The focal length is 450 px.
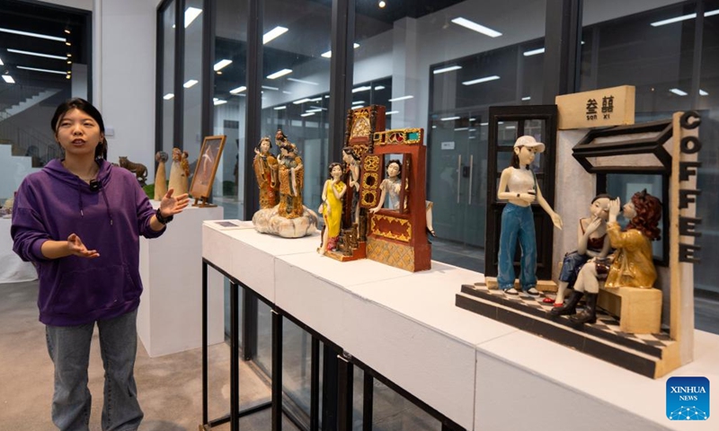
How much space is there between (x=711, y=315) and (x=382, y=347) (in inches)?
28.8

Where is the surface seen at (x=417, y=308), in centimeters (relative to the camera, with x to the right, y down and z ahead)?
(13, 20, 99)

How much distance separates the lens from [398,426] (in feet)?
6.82

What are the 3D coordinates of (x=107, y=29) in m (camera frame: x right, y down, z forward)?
(-2.68, -1.98, 4.83)

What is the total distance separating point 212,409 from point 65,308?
46.5 inches

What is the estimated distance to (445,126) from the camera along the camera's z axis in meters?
1.70

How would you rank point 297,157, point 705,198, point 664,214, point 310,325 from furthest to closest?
point 297,157 → point 310,325 → point 705,198 → point 664,214

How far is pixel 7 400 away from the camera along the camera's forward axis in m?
2.46

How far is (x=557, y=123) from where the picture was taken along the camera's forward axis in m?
0.98

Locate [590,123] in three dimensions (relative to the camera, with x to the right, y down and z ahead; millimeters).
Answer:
(464, -186, 916)

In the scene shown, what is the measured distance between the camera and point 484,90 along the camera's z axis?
1.55 metres

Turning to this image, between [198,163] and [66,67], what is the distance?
3476 mm

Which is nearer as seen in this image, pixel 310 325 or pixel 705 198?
pixel 705 198

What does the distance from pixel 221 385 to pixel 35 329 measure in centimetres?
187

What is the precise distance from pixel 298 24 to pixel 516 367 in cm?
236

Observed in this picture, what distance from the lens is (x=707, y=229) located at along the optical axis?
99cm

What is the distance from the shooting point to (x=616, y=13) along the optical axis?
1.13m

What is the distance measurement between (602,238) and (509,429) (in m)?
0.39

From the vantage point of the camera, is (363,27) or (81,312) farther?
(363,27)

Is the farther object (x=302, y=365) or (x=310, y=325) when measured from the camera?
(x=302, y=365)

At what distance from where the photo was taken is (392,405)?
2.15 meters

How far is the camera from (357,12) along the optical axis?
6.75 feet

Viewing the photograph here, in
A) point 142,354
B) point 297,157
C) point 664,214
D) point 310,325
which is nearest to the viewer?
point 664,214
